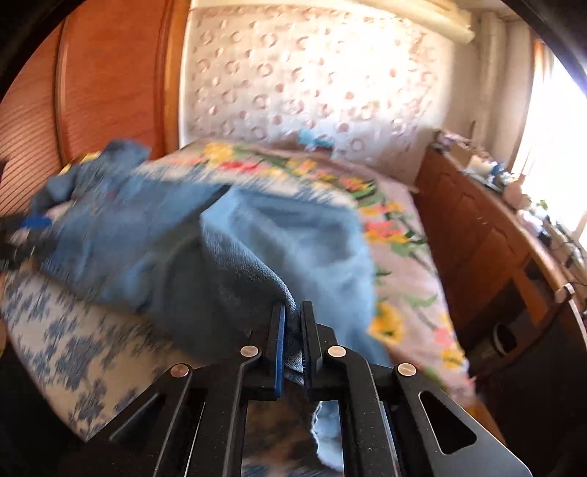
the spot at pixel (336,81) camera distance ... 1.54m
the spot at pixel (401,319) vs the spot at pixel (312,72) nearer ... The spot at pixel (401,319)
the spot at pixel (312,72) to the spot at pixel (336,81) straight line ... 0.22m
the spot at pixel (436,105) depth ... 1.42m
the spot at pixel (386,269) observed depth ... 0.73m
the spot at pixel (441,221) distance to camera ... 1.40m
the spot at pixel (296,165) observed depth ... 1.27m
